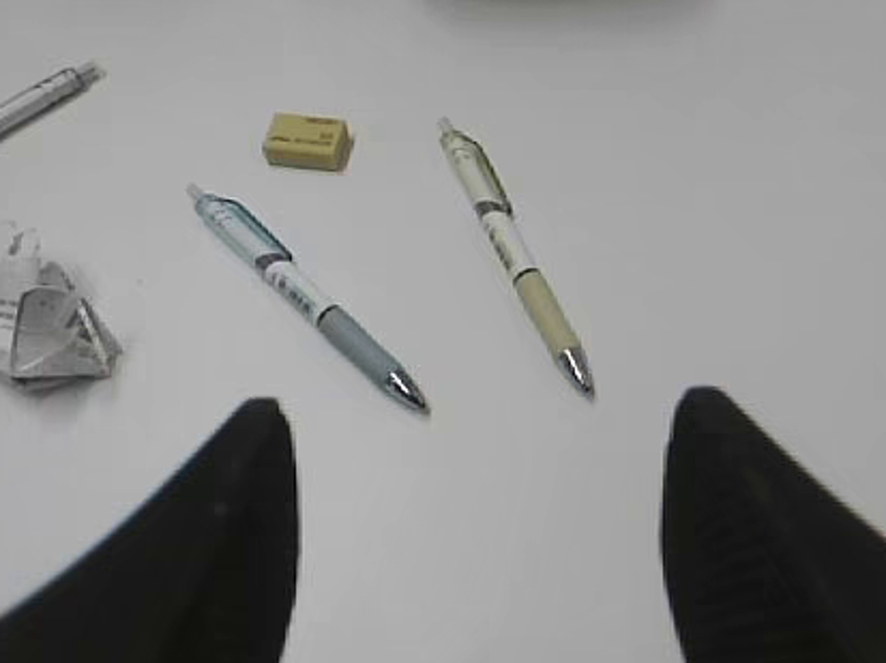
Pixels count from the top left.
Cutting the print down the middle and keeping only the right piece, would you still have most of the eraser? no
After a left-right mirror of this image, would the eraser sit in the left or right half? right
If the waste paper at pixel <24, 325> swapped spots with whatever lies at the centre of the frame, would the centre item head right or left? left
